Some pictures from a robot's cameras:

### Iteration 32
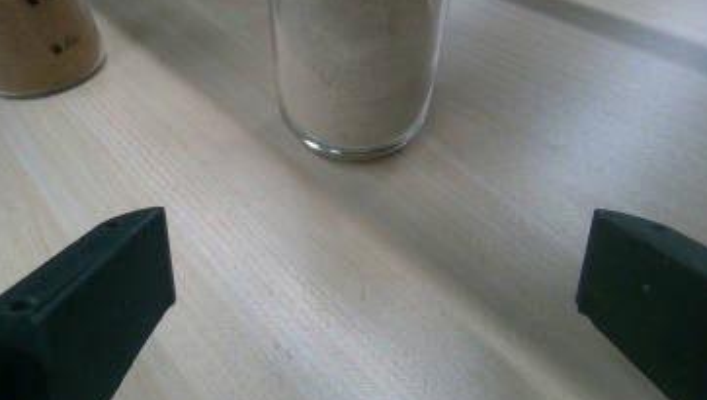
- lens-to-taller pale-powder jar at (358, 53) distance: 14.3 cm
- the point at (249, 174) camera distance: 16.7 cm
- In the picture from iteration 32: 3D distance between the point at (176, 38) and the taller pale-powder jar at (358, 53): 13.9 cm
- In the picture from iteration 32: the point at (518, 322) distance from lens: 13.4 cm

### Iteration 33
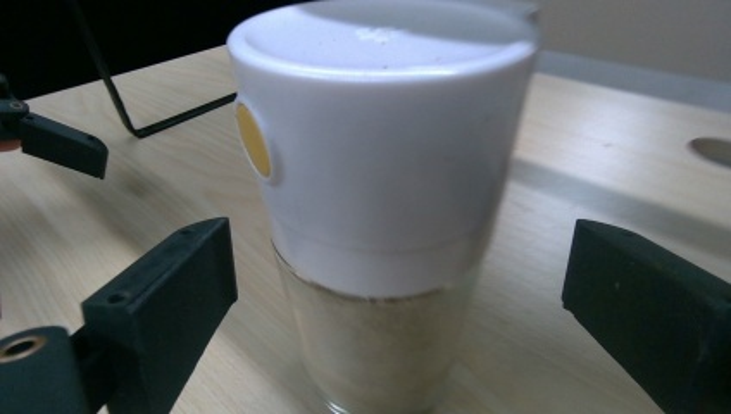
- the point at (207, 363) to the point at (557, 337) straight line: 13.2 cm
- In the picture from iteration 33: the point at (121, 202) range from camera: 20.7 cm
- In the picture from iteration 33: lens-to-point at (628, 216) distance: 19.5 cm
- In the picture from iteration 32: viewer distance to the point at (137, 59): 21.5 cm
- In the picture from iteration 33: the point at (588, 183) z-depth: 21.6 cm
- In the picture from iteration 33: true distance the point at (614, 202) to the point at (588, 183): 1.8 cm
